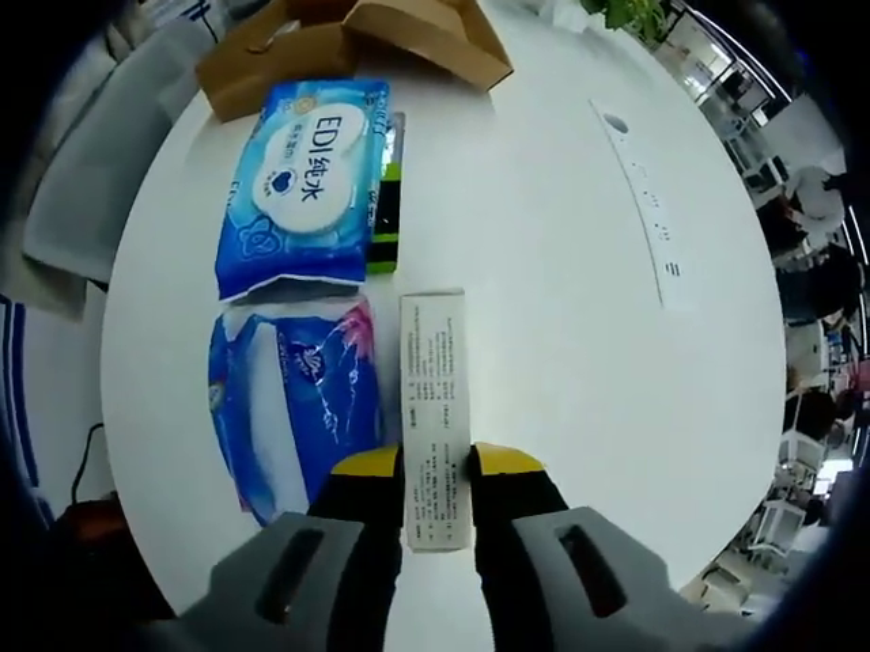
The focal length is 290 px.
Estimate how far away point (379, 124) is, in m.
0.160
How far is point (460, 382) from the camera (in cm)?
11.4
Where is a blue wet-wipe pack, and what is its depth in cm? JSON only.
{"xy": [306, 184], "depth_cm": 15.0}
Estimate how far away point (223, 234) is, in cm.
14.2
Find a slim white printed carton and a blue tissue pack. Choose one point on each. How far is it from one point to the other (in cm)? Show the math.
Slim white printed carton: at (435, 394), depth ≈ 11.7 cm
Blue tissue pack: at (292, 394), depth ≈ 11.0 cm
Offset across the image ≈ 6.2 cm
Depth offset = 11.7 - 11.0 = 0.7 cm
Distance = √(offset across the image² + depth offset²) = √(6.2² + 0.7²) = 6.2 cm
